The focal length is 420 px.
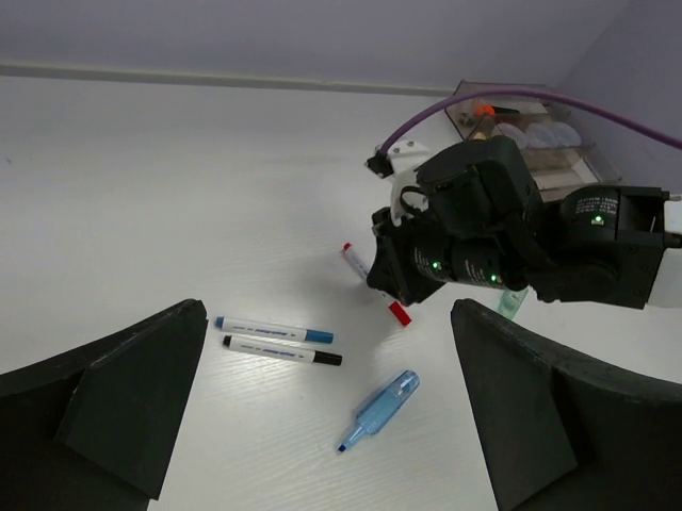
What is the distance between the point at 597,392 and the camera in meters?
0.066

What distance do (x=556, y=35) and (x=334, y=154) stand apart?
52.9 centimetres

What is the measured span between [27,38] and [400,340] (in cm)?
57.7

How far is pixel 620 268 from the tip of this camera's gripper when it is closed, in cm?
21.5

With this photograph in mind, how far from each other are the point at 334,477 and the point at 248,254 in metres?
0.245

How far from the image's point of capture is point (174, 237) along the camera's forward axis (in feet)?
1.486

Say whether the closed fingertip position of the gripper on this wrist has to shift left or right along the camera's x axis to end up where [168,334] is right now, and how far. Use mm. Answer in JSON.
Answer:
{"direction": "left", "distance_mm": 45}

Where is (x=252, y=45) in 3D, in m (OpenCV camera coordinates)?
(-0.136, -0.319, 0.609)

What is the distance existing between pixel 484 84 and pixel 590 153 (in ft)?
0.897

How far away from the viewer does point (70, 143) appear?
0.473m

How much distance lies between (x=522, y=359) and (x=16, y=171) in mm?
529

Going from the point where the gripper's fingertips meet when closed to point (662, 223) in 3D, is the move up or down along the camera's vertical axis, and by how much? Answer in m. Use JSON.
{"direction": "up", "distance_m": 0.041}

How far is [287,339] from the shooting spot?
1.416 ft

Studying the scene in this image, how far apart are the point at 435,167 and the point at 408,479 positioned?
295mm

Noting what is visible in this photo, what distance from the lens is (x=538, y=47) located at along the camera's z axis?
2.592 ft

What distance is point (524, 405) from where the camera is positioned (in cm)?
9.2

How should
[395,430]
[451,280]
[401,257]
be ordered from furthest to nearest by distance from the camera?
[395,430]
[401,257]
[451,280]

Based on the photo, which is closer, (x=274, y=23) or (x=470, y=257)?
(x=470, y=257)

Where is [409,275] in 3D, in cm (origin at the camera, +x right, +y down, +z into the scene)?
(6.2, 1.3, 39.3)

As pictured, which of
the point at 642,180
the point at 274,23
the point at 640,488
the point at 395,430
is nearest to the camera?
the point at 640,488

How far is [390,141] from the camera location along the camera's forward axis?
37.5 centimetres

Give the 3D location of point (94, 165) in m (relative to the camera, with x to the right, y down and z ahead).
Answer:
(-0.283, -0.109, 0.468)

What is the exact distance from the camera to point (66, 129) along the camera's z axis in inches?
18.91

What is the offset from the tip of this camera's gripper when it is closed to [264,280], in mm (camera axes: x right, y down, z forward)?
(-81, 5, 311)

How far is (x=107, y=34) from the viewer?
52.9 cm

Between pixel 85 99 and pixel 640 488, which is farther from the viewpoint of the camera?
pixel 85 99
